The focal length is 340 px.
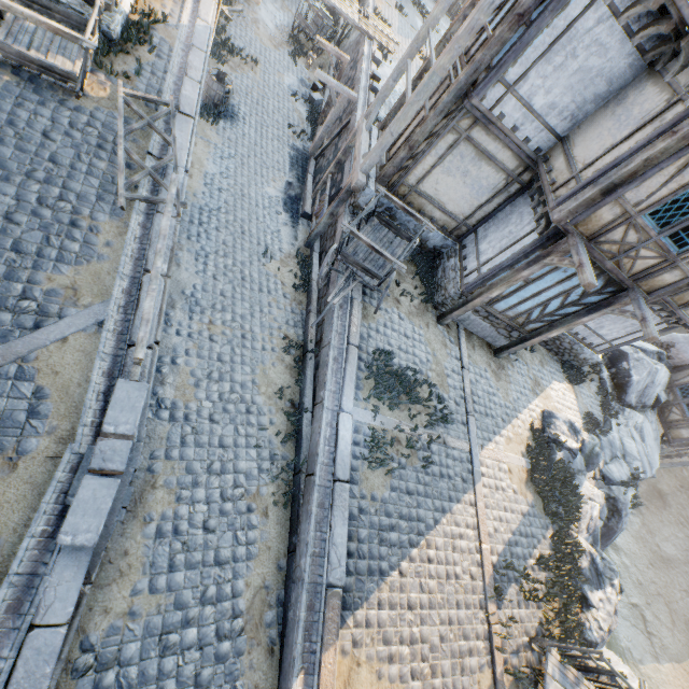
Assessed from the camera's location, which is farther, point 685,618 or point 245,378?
point 685,618

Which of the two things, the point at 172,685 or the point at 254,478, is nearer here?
the point at 172,685

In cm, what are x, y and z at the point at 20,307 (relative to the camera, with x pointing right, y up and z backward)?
(-475, 54, -505)

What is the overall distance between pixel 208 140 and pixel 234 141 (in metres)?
1.14

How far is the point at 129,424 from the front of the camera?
187 inches

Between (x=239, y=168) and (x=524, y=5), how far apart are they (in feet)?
31.4

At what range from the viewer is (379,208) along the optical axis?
1005cm

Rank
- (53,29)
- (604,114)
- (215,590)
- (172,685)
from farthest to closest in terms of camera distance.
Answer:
(604,114), (53,29), (215,590), (172,685)

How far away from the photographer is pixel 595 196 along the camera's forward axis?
272 inches

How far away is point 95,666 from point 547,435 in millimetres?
11881

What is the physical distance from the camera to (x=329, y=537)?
6.05 meters

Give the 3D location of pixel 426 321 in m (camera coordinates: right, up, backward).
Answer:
(2.45, 0.69, -10.27)

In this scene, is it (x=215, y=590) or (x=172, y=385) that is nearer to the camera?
(x=215, y=590)

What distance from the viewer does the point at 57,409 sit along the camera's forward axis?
482cm

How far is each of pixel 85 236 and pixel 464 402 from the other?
939 cm

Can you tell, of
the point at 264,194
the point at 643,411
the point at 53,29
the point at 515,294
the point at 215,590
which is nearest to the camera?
the point at 215,590

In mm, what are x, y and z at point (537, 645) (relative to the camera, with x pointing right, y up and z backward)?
(4161, -6479, -7418)

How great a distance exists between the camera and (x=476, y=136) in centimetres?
832

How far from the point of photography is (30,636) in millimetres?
3814

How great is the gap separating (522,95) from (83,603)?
11.6m

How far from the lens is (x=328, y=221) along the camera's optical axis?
36.4ft

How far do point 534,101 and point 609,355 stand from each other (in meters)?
13.5

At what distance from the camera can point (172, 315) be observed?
7.91 metres
